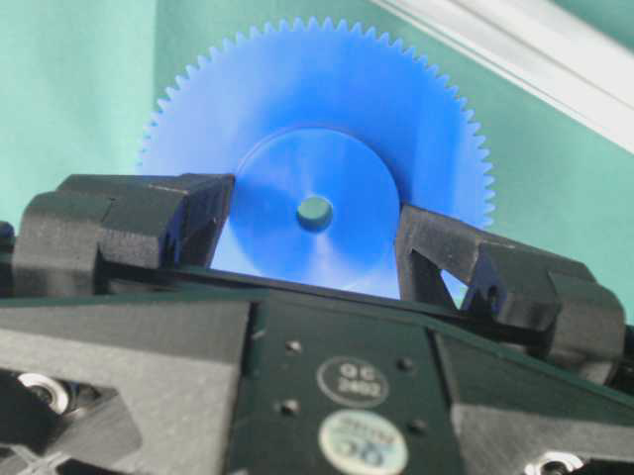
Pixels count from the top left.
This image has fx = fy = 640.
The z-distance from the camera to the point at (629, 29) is 25.0 centimeters.
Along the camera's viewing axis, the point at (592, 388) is 9.6 centimeters out.
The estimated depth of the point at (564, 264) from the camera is 13.1 centimeters.
